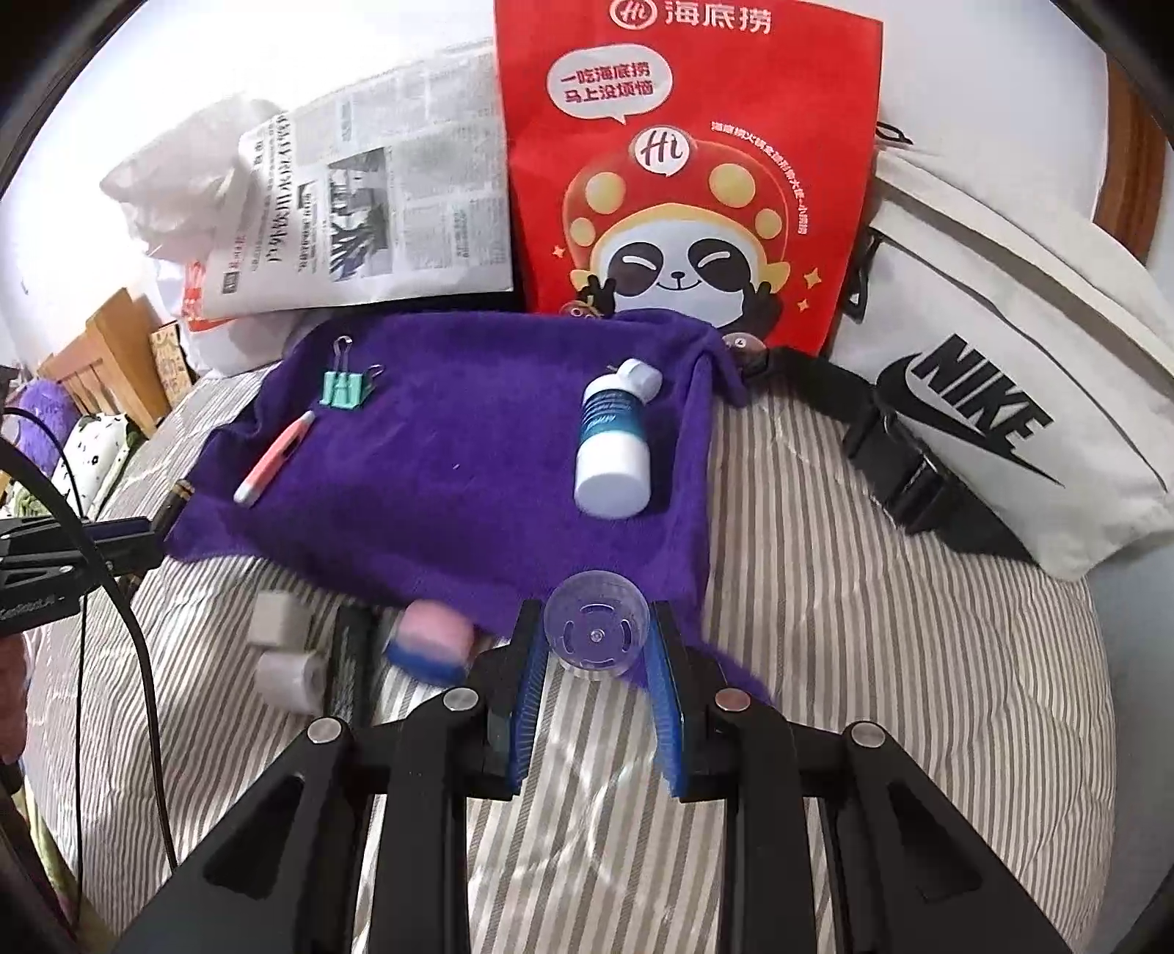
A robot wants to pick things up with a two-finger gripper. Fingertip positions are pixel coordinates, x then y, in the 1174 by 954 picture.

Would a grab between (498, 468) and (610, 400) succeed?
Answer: No

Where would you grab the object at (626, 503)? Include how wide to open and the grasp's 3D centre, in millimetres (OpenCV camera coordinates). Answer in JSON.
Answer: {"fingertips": [[561, 456], [664, 456]], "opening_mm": 56, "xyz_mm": [9, -23, 243]}

